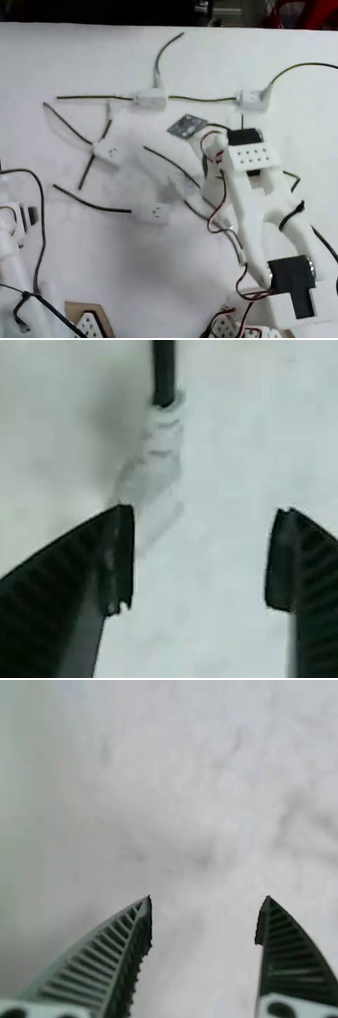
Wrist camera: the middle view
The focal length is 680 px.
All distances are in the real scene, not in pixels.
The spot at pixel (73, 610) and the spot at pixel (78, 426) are 2.6 in apart.
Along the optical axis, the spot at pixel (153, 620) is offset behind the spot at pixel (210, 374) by 1.7 in.
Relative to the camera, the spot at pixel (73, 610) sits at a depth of 4.2 in.
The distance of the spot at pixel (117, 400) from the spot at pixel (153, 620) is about 2.7 in.
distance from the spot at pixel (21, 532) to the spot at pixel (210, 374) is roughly 2.6 in
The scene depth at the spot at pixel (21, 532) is 7.0 in.
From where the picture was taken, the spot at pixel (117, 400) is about 6.1 in away.
